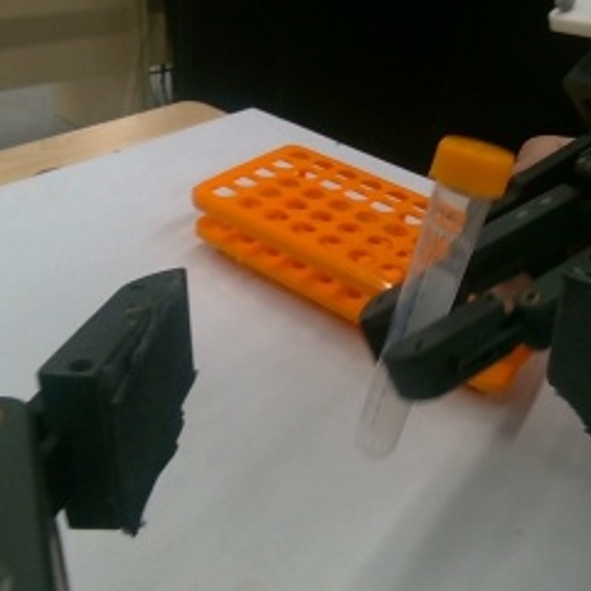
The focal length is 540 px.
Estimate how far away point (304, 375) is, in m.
0.31
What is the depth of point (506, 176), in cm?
13.9
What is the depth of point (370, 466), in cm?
26.9
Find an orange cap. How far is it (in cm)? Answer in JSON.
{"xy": [471, 166], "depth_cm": 13.9}
